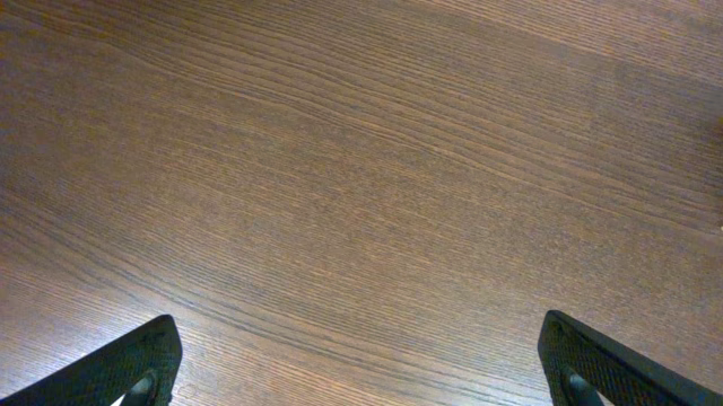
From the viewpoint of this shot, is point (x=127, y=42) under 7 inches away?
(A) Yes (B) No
(B) No
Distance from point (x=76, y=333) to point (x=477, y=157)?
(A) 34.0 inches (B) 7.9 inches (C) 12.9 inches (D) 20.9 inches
(C) 12.9 inches
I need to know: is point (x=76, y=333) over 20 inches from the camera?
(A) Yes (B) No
(B) No
